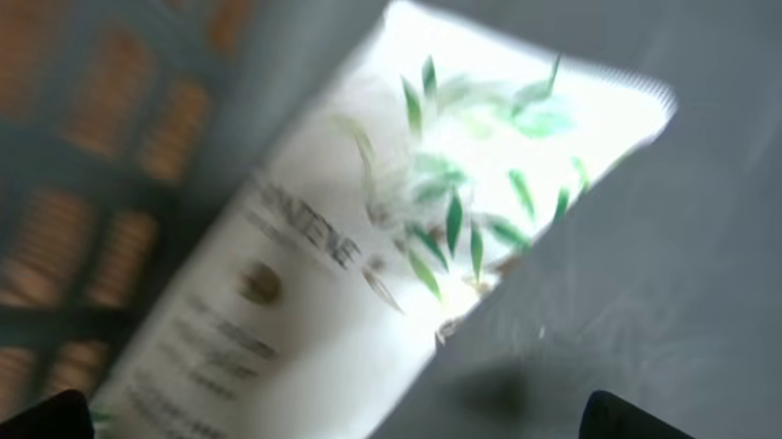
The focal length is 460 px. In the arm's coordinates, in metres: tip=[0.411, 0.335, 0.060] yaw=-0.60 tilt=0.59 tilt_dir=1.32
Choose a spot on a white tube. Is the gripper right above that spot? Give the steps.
White tube: pixel (297, 282)
Where the gripper would land: (336, 404)
Gap right in the picture ≈ -0.009 m
Gap up in the picture ≈ 0.028 m
Picture right, in the arm's axes = (cos(yaw), sin(yaw)) = (cos(-0.60), sin(-0.60)) = (0.825, -0.565)
Picture up, in the arm's axes = (-sin(yaw), cos(yaw)) = (0.565, 0.825)
Move = gap right × picture right + gap up × picture up = -0.009 × (0.825, -0.565) + 0.028 × (0.565, 0.825) = (0.008, 0.028) m
Goal = tip + move = (0.411, 0.335) + (0.008, 0.028) = (0.419, 0.363) m
Length of the move = √(0.008² + 0.028²) = 0.029 m
Lined up (within 0.02 m)? 0.029 ≥ 0.02, so no
